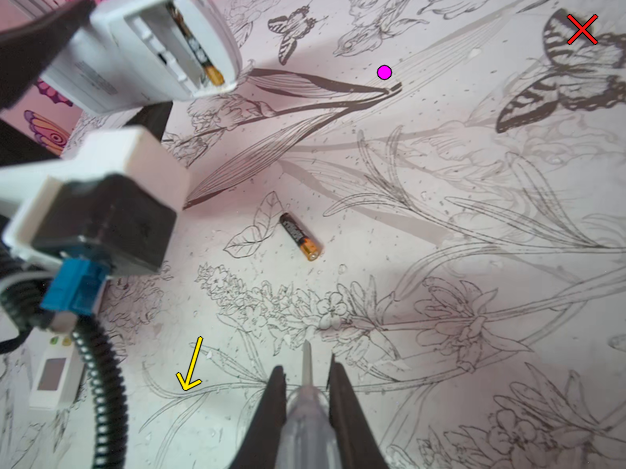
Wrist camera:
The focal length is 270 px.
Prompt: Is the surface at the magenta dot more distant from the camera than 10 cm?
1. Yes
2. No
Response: 1. Yes

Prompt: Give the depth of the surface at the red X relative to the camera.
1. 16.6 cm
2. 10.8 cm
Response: 1. 16.6 cm

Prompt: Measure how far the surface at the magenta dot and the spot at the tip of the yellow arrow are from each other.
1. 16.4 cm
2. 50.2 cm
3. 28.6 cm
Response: 3. 28.6 cm

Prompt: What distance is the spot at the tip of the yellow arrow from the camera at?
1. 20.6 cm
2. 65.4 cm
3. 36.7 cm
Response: 1. 20.6 cm

